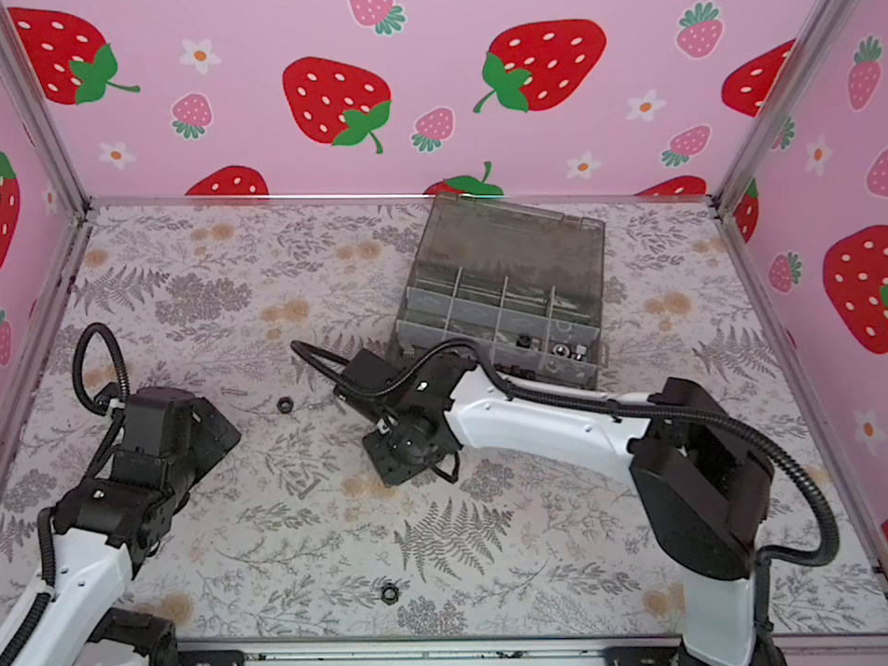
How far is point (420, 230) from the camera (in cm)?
117.9
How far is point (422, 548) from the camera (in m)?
0.852
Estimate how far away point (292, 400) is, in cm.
98.2
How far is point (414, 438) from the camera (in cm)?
65.5
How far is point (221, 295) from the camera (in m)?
1.100
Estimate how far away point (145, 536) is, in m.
0.579
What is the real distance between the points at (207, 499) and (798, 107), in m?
1.070
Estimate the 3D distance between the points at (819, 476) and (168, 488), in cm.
84.2
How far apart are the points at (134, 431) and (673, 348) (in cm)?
79.5
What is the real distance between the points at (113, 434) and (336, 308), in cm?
49.1
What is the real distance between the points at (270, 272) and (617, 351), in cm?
56.4
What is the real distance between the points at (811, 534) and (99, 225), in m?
1.167
